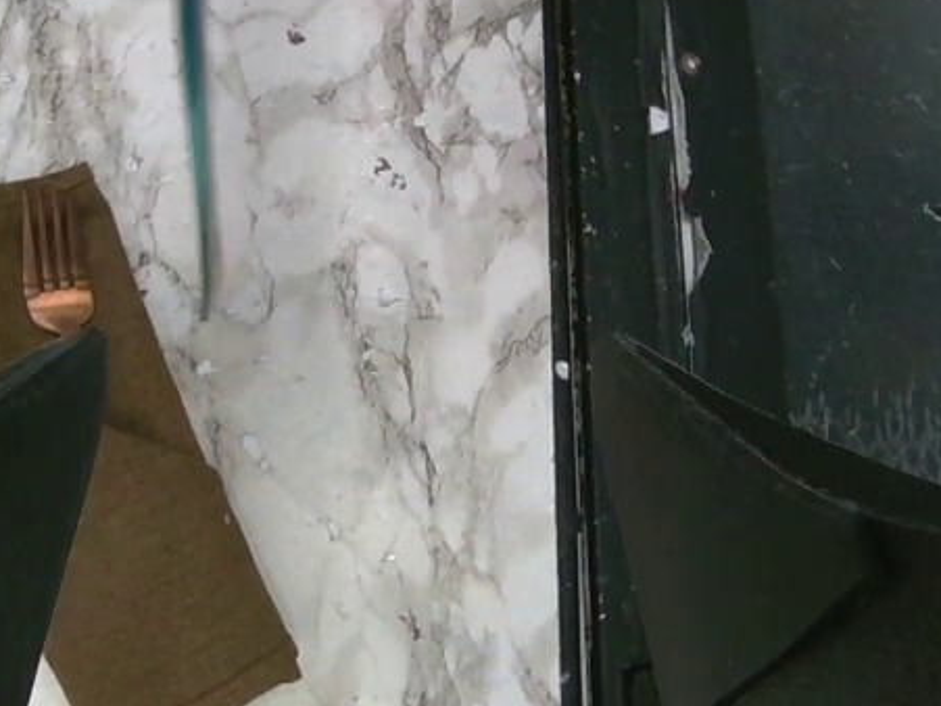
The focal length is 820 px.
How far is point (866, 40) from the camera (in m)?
0.524
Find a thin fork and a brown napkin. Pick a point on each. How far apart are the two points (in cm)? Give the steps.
Thin fork: pixel (55, 276), depth ≈ 35.0 cm
Brown napkin: pixel (165, 636), depth ≈ 32.4 cm
Gap in the image plane ≈ 15.2 cm
Depth gap = 35.0 − 32.4 = 2.6 cm
Total distance = √(gap in the image plane² + depth gap²) = √(15.2² + 2.6²) = 15.4 cm
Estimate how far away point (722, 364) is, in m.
0.451
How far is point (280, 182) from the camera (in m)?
0.402
